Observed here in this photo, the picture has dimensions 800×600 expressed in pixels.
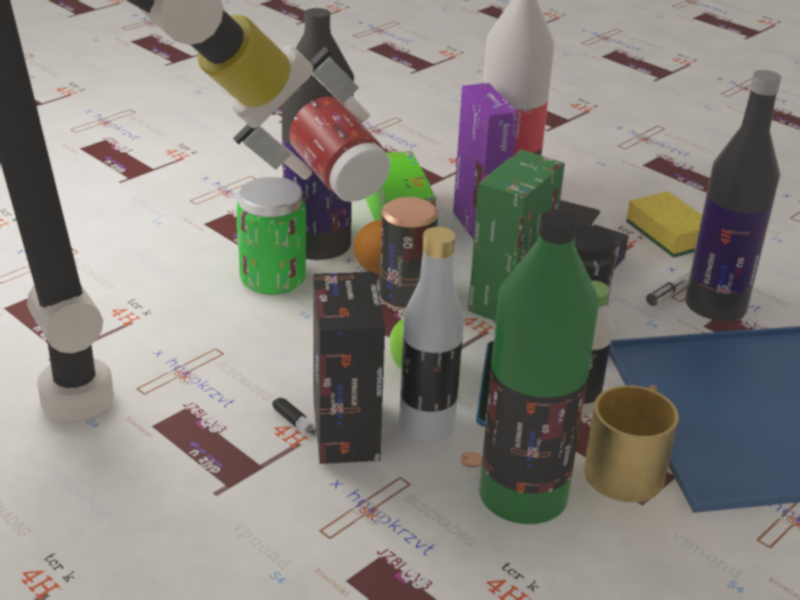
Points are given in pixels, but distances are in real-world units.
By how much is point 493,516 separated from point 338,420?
0.579 feet

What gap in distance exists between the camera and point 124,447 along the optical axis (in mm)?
1209

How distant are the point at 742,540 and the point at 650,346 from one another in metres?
0.31

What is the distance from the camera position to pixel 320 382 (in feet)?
3.74

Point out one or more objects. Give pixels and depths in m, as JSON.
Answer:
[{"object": "jar", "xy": [271, 235], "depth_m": 1.395}, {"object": "box", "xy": [480, 145], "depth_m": 1.498}]

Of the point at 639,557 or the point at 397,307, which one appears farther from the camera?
the point at 397,307

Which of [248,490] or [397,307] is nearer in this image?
[248,490]

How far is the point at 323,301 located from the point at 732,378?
1.619ft

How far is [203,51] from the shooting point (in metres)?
1.08

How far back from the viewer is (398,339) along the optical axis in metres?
1.29

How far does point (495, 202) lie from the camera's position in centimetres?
133.7

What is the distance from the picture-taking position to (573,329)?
1.02m

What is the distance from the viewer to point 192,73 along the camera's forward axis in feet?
6.52

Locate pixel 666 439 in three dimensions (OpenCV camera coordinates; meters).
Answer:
(0.254, 0.133, 1.136)

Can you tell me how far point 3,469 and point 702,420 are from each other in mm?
722

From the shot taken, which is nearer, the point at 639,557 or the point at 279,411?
the point at 639,557

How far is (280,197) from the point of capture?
139.6 centimetres

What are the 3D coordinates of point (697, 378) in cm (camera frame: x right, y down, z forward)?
(33.3, 8.8, 133.6)
